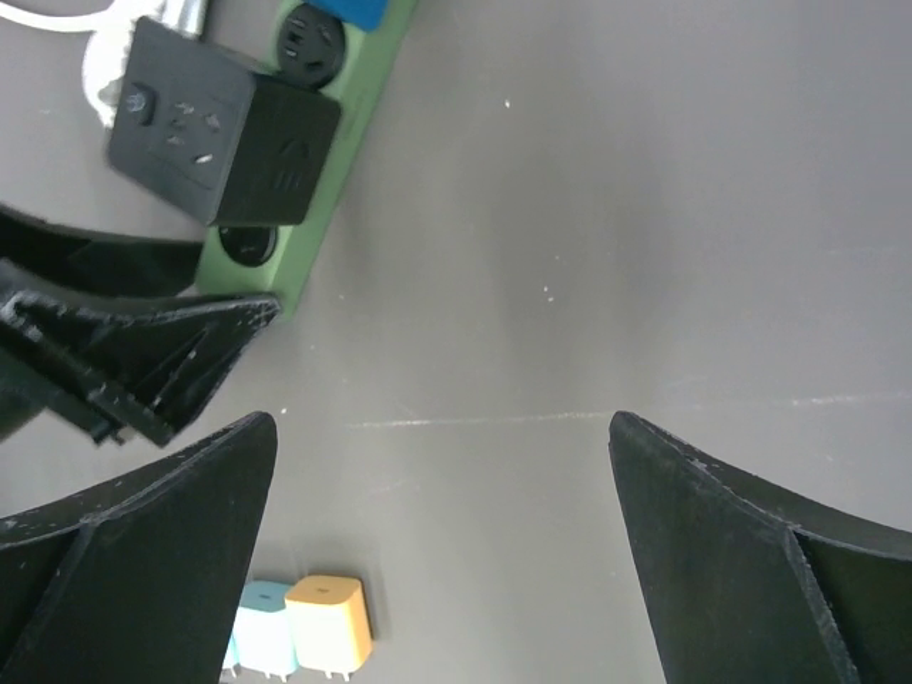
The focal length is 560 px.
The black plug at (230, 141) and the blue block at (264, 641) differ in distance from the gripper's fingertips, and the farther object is the blue block.
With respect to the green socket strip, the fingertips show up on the right side of the frame.
